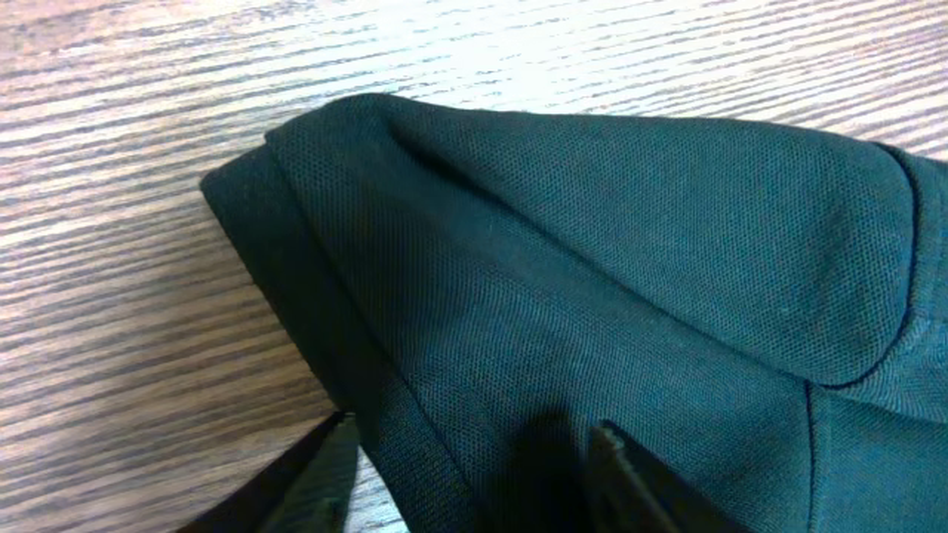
**Give the straight-line distance between the dark fabric at (538, 274) and the tool tip.**
Roughly 3.6 cm.

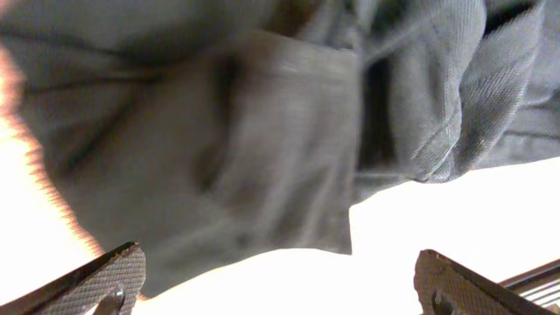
**Give the straight-line distance between the dark fabric at (226, 116) and the tool tip.**
Roughly 8.6 cm.

